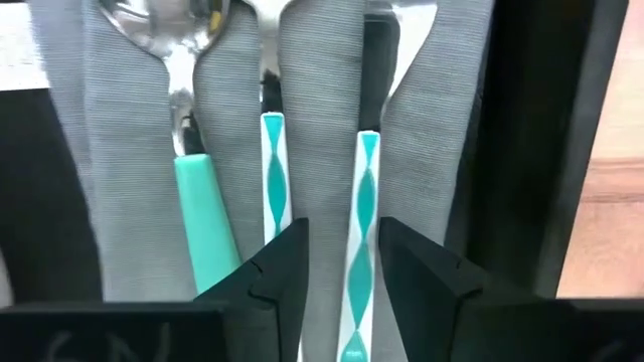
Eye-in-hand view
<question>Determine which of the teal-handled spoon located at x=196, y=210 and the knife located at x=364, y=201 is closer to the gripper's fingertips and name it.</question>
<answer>knife</answer>
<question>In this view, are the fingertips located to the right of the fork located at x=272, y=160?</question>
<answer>Yes</answer>
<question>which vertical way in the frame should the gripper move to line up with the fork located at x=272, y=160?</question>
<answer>up</answer>
